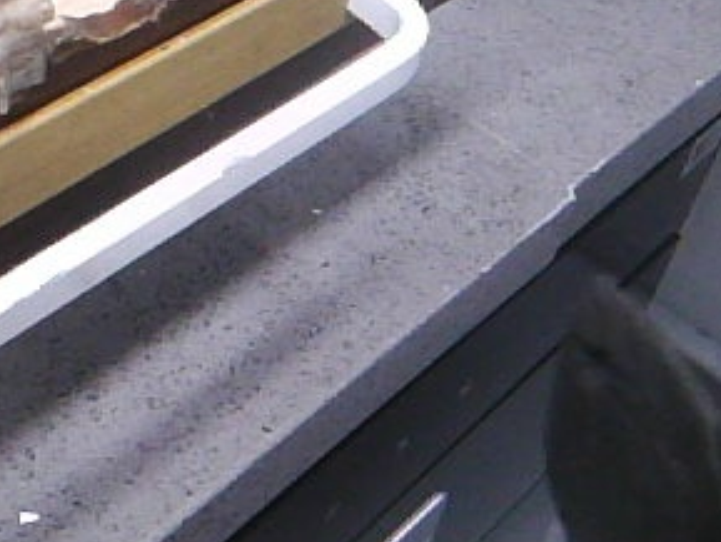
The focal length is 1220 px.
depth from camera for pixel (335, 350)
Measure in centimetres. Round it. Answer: 42 cm
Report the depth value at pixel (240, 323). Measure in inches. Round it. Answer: 17 in
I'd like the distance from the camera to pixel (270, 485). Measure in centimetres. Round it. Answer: 41 cm
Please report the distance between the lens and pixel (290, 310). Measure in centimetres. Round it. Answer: 43 cm
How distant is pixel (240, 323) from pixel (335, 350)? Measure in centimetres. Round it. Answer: 3 cm
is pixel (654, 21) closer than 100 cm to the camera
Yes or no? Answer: yes
